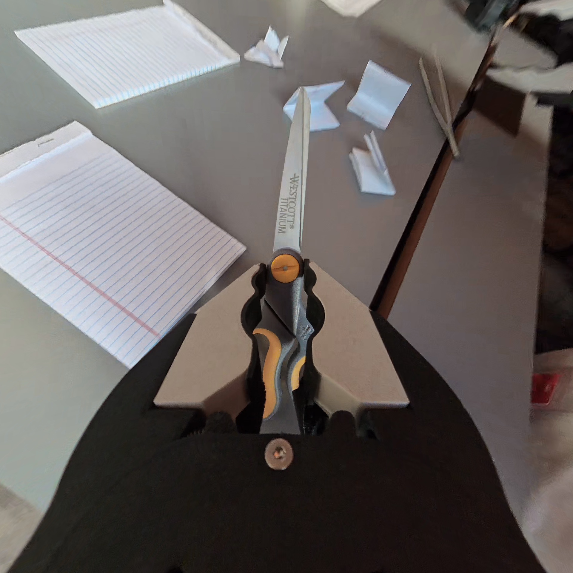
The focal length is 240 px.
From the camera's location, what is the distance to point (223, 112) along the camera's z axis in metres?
0.286

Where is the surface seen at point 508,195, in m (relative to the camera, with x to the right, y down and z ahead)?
(0.328, -0.135, 0.356)

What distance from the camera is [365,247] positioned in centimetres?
25.7

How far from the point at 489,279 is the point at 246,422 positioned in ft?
1.008

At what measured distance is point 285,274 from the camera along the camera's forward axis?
0.139 meters

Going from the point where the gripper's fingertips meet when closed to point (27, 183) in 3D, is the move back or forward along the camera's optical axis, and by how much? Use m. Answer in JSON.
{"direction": "forward", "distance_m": 0.043}

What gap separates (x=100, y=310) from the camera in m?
0.174

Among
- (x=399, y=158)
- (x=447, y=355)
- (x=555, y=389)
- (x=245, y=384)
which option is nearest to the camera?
(x=245, y=384)

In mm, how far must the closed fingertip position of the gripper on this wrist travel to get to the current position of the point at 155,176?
174

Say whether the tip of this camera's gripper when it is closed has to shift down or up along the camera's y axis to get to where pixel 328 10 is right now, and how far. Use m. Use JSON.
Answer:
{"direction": "up", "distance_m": 0.502}

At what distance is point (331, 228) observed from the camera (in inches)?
10.12

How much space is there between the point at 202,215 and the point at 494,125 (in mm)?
540

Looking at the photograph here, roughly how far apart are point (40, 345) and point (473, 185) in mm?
507

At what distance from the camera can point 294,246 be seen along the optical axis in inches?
5.59

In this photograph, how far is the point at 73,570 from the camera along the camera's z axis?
3.7 cm

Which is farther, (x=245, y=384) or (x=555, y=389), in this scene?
(x=555, y=389)

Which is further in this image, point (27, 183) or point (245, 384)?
point (27, 183)

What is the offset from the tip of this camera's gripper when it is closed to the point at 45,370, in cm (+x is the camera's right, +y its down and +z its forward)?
(-15.6, 6.9, 0.3)

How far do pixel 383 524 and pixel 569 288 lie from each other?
2.736 metres

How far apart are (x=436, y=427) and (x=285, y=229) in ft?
0.379

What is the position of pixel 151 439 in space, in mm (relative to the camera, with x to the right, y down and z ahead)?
(-32, 36, 56)

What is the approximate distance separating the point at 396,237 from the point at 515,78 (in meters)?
0.291

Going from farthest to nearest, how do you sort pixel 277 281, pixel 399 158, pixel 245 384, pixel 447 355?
pixel 399 158
pixel 447 355
pixel 277 281
pixel 245 384

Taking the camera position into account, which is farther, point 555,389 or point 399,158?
point 555,389

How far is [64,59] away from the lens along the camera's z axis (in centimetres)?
25.4

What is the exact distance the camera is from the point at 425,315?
242 millimetres

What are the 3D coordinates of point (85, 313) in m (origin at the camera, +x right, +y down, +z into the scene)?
(-0.143, 0.019, 0.171)
